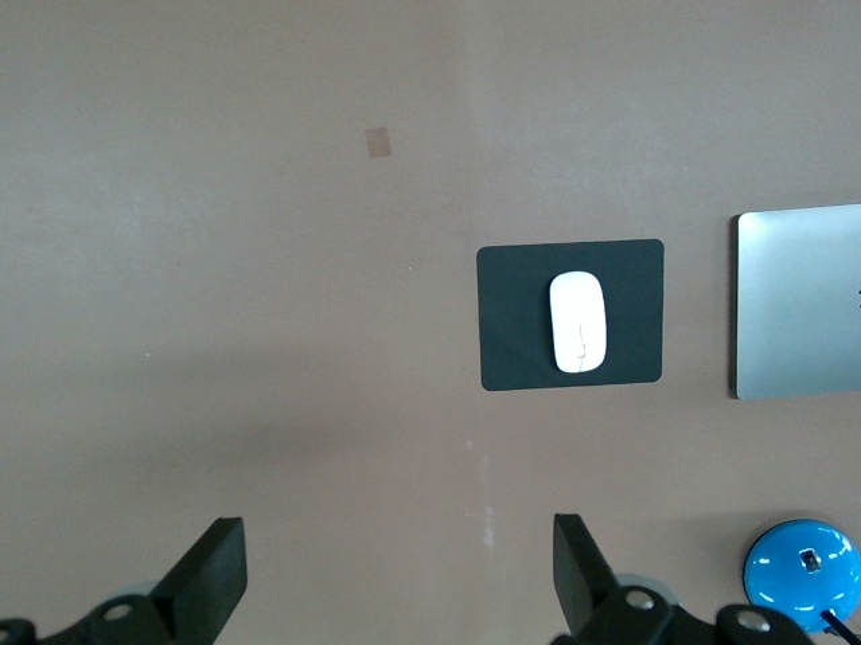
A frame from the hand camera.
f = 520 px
If the arm on the image's right takes whichever of the two is further right, which does it take, the mouse at (579, 316) or the laptop at (799, 255)?
=> The laptop
Going left to right through the image, is the laptop at (799, 255) the first of the laptop at (799, 255) and the mouse at (579, 316) you would count?
=> No
